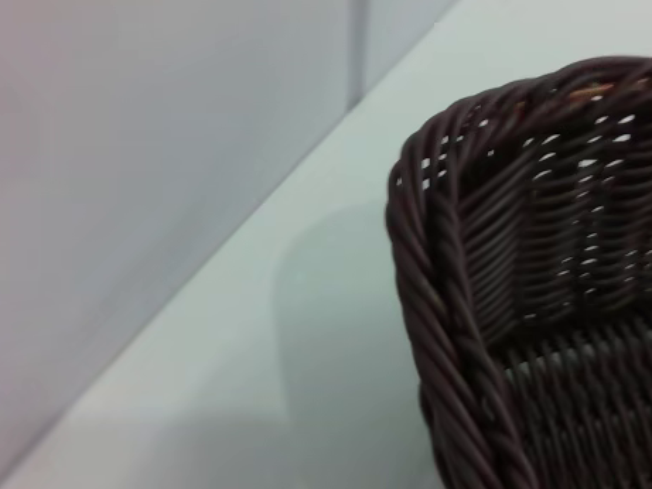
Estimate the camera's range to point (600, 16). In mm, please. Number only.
439
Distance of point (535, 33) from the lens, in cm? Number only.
43.5
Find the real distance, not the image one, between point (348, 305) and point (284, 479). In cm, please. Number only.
7.9
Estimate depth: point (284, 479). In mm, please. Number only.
342
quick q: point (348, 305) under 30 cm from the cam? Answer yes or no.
no
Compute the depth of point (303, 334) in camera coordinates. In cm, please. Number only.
36.8
